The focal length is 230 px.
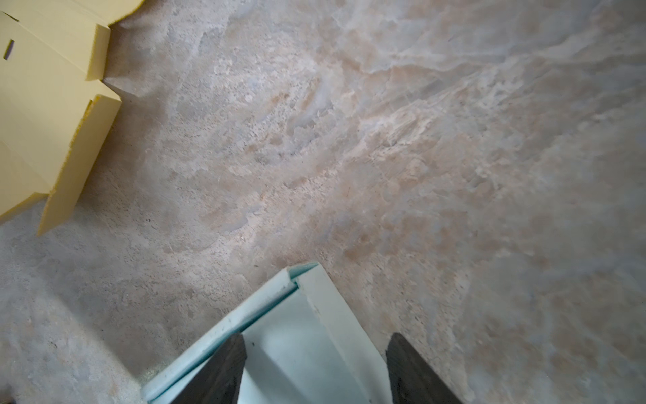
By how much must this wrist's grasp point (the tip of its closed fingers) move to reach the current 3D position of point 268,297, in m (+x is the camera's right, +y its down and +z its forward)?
(-0.017, -0.019, 0.002)

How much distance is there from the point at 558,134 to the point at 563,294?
0.07 meters

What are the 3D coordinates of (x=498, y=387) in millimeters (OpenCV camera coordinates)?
(87, 73, 105)

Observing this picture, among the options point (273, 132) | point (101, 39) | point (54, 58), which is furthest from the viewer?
point (54, 58)

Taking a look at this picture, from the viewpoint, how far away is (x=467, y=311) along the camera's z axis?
11.0cm

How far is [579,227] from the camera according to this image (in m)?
0.10

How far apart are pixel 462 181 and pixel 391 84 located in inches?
2.41

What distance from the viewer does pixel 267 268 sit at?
141 mm

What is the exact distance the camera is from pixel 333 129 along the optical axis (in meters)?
0.13

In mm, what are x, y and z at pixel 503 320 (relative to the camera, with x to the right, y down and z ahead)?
(90, 45, 105)

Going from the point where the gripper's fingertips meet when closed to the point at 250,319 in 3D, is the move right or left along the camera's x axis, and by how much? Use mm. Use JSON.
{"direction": "left", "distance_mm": 25}

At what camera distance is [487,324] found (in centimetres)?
10.7

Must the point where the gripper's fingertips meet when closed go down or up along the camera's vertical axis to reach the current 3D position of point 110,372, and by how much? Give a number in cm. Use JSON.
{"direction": "down", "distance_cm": 6.3}

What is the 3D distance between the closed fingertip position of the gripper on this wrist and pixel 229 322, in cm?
3.6

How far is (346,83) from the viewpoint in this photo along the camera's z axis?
131 mm

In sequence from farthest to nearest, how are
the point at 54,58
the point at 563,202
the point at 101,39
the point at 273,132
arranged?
1. the point at 54,58
2. the point at 101,39
3. the point at 273,132
4. the point at 563,202

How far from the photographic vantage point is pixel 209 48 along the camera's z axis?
0.16 meters

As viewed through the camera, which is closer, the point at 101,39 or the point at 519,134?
the point at 519,134

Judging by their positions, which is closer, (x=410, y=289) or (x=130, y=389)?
(x=410, y=289)

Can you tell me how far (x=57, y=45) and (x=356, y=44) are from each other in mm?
275

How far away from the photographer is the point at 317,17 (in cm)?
13.8

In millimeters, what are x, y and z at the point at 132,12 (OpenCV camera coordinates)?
(-144, -155, 184)

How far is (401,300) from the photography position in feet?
0.39

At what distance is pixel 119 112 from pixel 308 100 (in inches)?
6.32

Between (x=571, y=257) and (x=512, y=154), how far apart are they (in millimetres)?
48

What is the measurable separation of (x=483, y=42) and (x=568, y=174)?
2.75 inches
